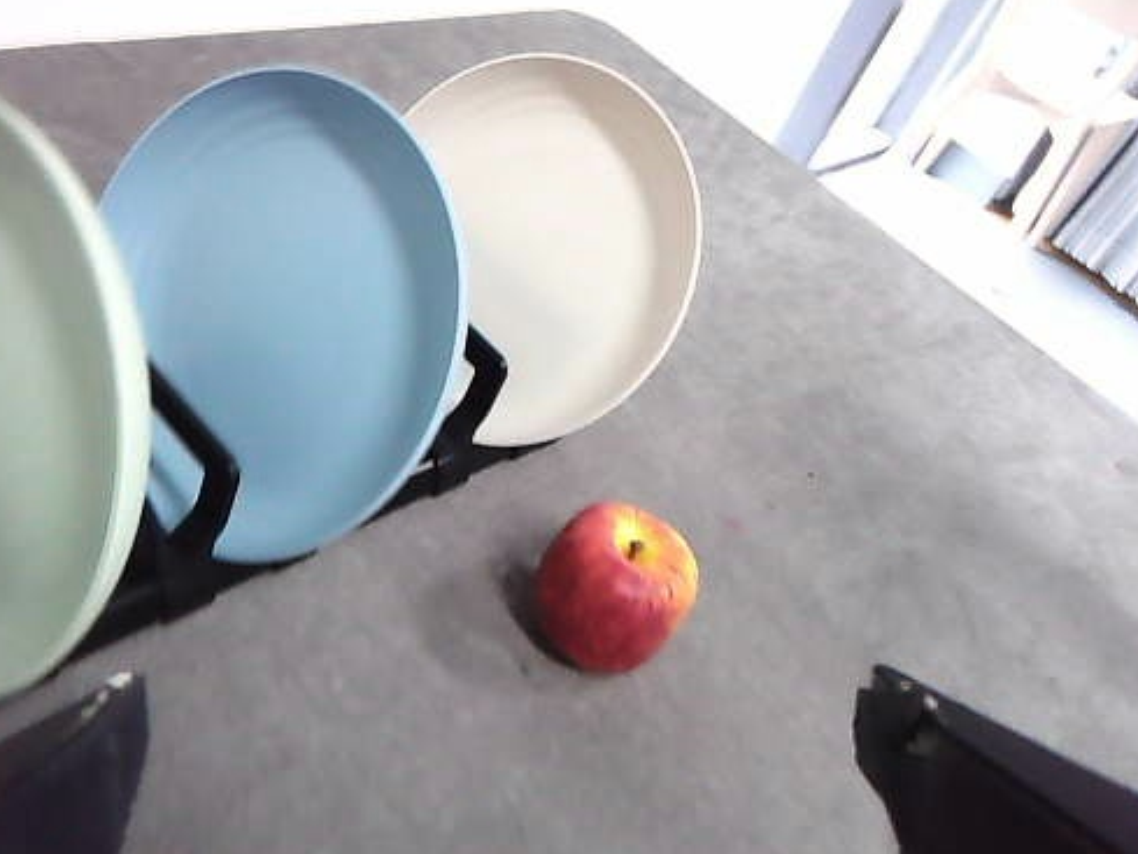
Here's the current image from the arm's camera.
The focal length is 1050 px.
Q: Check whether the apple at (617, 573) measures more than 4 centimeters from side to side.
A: Yes.
